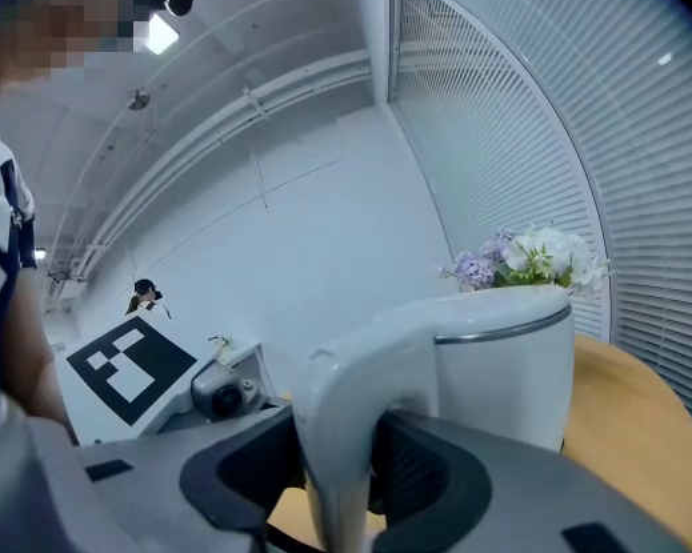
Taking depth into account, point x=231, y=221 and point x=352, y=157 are 134 cm apart.
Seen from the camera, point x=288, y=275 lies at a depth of 183 cm.
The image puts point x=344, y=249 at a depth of 177 cm.
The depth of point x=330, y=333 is 179 cm.
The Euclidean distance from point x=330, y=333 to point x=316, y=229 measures 96 cm.
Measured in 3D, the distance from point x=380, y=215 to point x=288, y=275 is 98 cm.
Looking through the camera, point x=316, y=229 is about 180 cm away.
